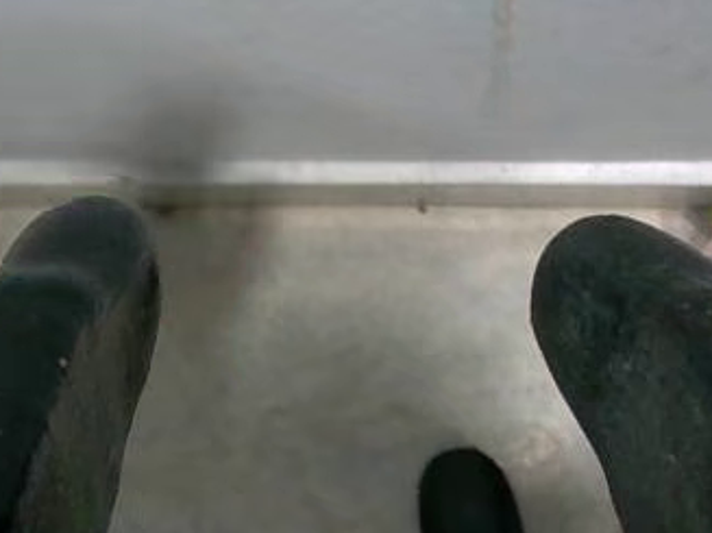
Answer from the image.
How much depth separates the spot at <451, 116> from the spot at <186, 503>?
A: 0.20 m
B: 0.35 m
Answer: A
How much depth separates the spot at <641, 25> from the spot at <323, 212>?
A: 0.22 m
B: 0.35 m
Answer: B
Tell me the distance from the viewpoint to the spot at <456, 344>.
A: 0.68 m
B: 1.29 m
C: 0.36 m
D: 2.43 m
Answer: A
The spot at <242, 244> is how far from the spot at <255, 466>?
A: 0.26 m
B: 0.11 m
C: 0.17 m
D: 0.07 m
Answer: C
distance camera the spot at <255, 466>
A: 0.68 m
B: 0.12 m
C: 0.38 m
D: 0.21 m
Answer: A
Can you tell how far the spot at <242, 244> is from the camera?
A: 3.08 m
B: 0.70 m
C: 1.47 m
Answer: B
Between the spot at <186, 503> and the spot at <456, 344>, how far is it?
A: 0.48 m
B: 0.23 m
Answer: B
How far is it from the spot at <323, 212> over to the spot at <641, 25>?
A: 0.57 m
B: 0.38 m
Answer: B
